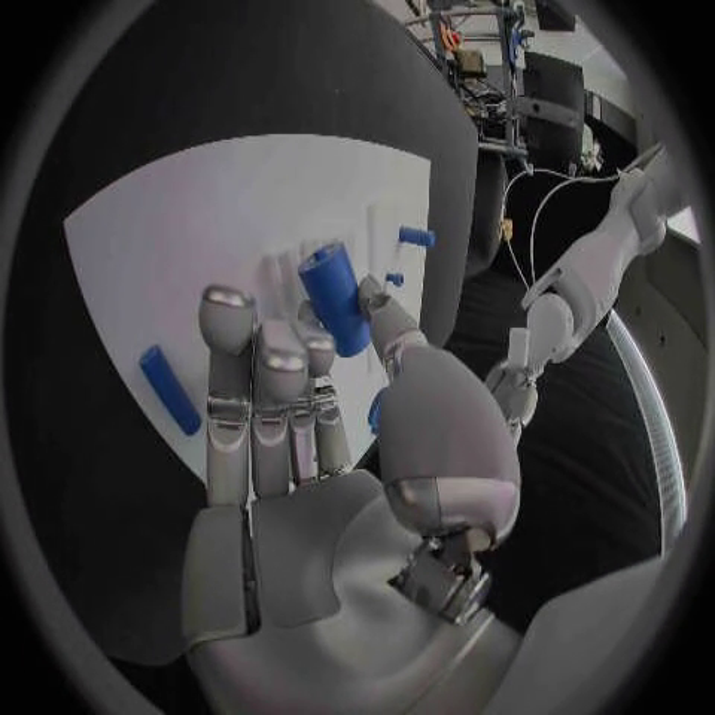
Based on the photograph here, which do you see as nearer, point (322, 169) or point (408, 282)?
point (322, 169)

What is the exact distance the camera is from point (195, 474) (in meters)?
0.122

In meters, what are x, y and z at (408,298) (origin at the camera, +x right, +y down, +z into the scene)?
(0.090, -0.073, 0.301)

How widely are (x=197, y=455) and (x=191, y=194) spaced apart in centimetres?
14.3

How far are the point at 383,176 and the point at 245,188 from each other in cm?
14.3

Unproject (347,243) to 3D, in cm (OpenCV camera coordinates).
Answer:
(-0.3, -8.2, 17.0)

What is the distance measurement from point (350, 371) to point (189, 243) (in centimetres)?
19.3

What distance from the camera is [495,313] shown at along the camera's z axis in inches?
63.48

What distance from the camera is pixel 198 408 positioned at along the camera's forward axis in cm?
11.5

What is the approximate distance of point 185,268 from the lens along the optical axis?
0.085 meters

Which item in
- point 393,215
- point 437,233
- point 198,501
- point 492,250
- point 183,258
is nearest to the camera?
point 183,258

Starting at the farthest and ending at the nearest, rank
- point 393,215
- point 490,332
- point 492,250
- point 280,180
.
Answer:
1. point 490,332
2. point 492,250
3. point 393,215
4. point 280,180

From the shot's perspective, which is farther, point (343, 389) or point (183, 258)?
point (343, 389)

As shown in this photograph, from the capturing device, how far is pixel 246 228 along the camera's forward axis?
0.105m

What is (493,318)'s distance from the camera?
1.565 metres

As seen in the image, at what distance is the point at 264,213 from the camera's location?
0.358ft

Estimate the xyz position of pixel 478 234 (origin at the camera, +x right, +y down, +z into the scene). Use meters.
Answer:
(0.883, -0.677, 1.124)

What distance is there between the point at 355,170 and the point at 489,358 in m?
1.471

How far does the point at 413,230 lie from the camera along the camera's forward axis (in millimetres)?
204

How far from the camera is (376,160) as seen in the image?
159 millimetres

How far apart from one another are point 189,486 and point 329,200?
221 millimetres

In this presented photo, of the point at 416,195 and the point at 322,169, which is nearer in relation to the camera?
the point at 322,169

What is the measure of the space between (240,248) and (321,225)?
0.215 feet
